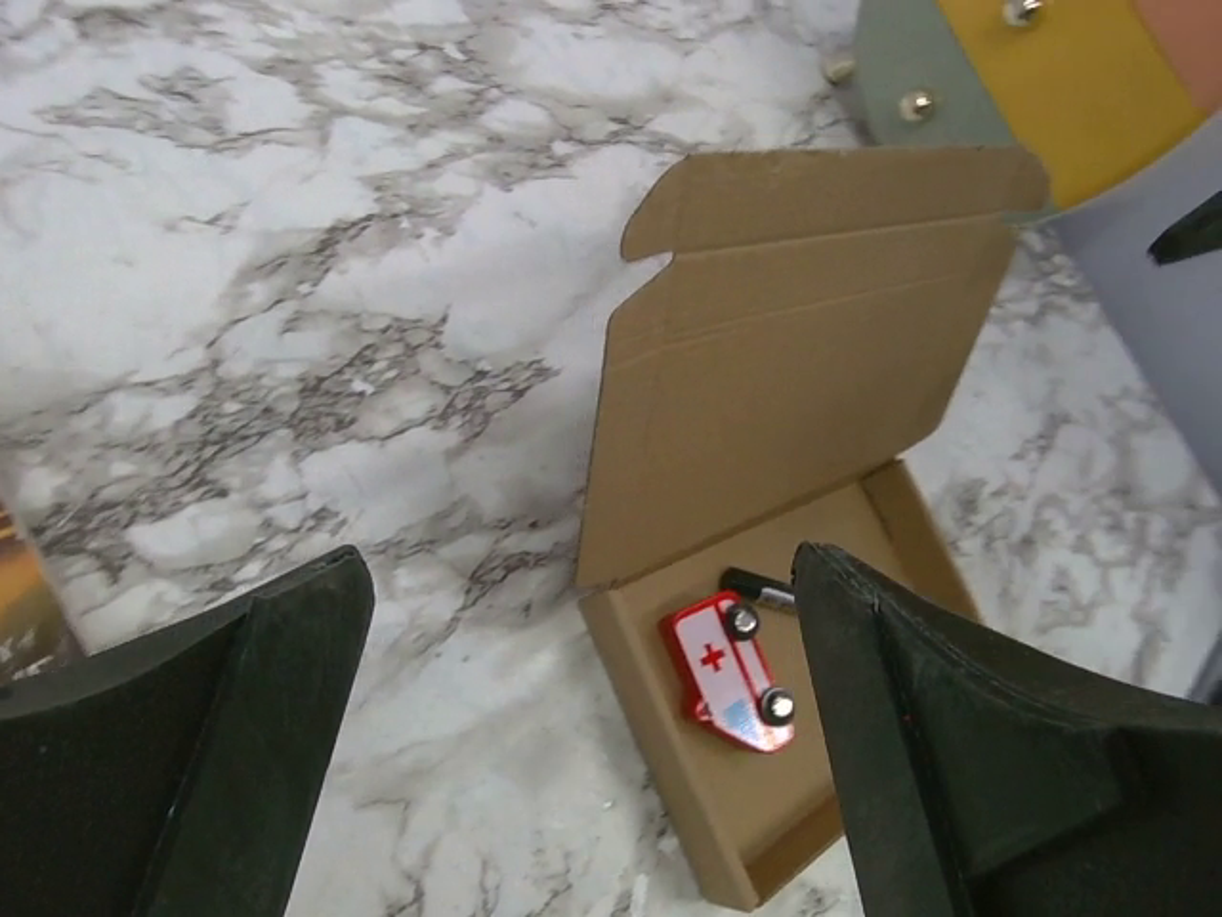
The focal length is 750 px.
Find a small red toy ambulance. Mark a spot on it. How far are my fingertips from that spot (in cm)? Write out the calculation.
Where the fingertips would meet: pixel (581, 561), depth: about 14.9 cm
Small red toy ambulance: pixel (736, 698), depth: about 31.5 cm
Forward = object depth - fingertip depth = 31.5 - 14.9 = 16.6 cm
Right of the fingertips: about 5.7 cm
Down from the fingertips: about 7.8 cm
Total distance = sqrt(forward^2 + right^2 + down^2) = sqrt(16.6^2 + 5.7^2 + 7.8^2) = 19.2 cm
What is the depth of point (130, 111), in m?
0.29
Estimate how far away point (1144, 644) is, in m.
0.52
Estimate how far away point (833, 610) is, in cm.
12.6
